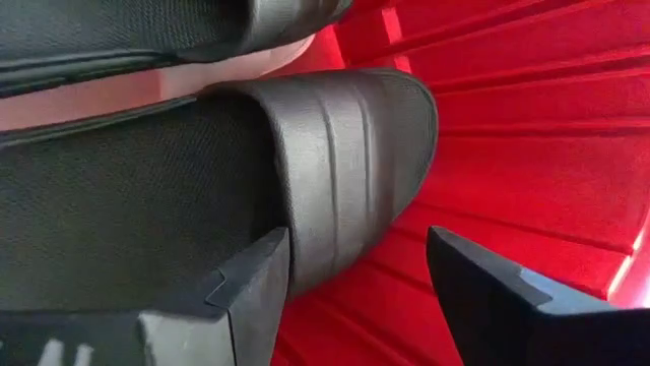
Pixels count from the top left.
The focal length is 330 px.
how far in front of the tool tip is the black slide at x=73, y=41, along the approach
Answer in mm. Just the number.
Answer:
12
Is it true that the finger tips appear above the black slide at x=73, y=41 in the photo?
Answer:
no
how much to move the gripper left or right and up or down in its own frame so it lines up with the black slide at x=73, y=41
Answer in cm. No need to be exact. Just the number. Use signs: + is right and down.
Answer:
[-9, -6]
